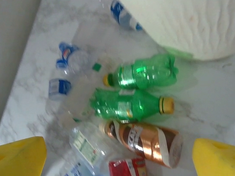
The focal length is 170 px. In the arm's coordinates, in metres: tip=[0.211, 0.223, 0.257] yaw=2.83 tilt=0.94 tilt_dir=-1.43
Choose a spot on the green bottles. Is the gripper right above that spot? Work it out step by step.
Green bottles: pixel (131, 103)
Going straight down, the gripper lands at: (192, 148)
Offset right in the image ≈ -0.082 m
Offset up in the image ≈ 0.075 m
Image right, in the arm's axes = (cos(yaw), sin(yaw)) = (cos(2.83), sin(2.83)) = (-0.952, 0.307)
Image up, in the arm's axes = (-sin(yaw), cos(yaw)) = (-0.307, -0.952)
Move = offset right × image right + offset up × image up = -0.082 × (-0.952, 0.307) + 0.075 × (-0.307, -0.952) = (0.055, -0.097) m
Target = tip + move = (0.211, 0.223) + (0.055, -0.097) = (0.266, 0.126) m
Length of the move = √(0.055² + (-0.097)²) = 0.112 m
Lined up (within 0.02 m)? 0.112 ≥ 0.02, so no
